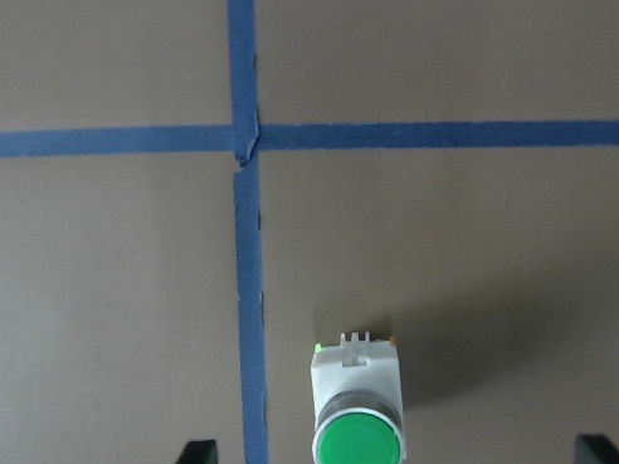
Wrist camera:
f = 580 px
Estimate depth: the spot at pixel (113, 416). Answer: 9.6 inches
Check: the spot at pixel (492, 377) nearer than 5 inches to camera? Answer: Nope
Estimate depth: the spot at pixel (371, 399). Answer: 7.0 inches
Please report the distance between the lens and the spot at pixel (154, 327). Answer: 9.3 inches
How far is the spot at pixel (331, 423) from me, looking through this camera? Answer: 6.7 inches
